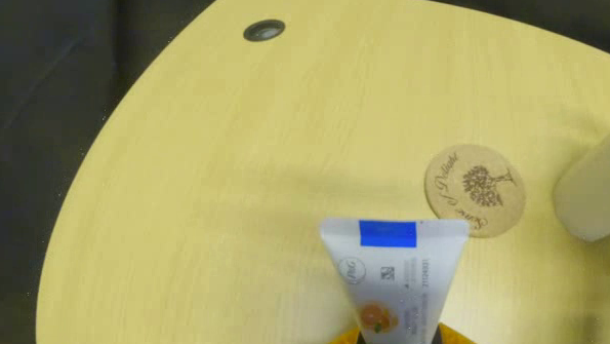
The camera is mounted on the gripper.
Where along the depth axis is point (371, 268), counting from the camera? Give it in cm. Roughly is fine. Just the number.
8
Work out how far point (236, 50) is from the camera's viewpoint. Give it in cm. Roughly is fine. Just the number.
34
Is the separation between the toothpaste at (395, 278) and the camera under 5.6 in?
Yes.
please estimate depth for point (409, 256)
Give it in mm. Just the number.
79
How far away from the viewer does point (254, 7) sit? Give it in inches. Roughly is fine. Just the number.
15
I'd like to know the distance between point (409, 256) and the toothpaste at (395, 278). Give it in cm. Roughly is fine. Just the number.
1
